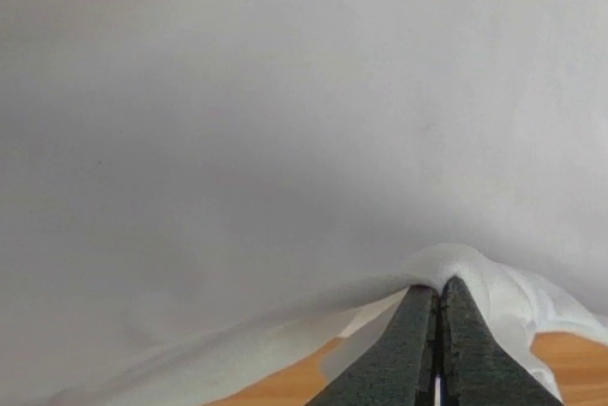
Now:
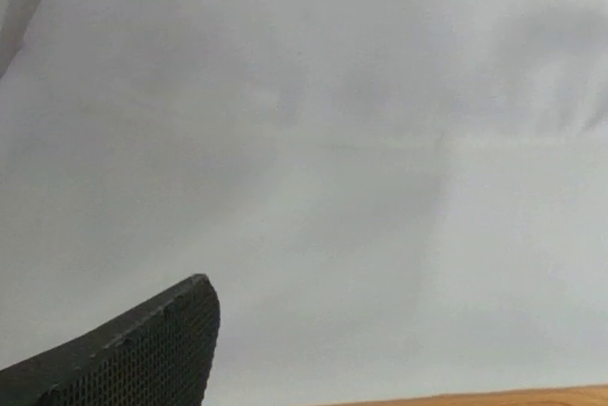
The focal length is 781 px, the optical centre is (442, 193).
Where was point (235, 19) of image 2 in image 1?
[122, 138]
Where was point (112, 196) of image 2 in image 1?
out of view
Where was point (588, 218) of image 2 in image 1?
hidden
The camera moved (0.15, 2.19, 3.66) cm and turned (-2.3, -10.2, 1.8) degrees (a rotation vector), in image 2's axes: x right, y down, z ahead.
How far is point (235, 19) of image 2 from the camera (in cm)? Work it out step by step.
Match in image 1: (122, 138)
Lens distortion: small
Without the rotation = (122, 138) rotated by (2.3, 10.2, -1.8) degrees = (272, 118)
Shift in y = 118 - 19 = 99 px
Pixels from centre = 118 - 193 = -75 px
Depth = (focal length * move down - pixels from centre * move ahead) / shift = (781 * 2.19 - (-75) * 3.66) / 99 = (1710.39 - (-274.5)) / 99 = 1984.89 / 99 = 20.0 cm
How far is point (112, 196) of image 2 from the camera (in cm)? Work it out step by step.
Match in image 1: out of view, so can't triangulate
Estimated depth: about 19.2 cm
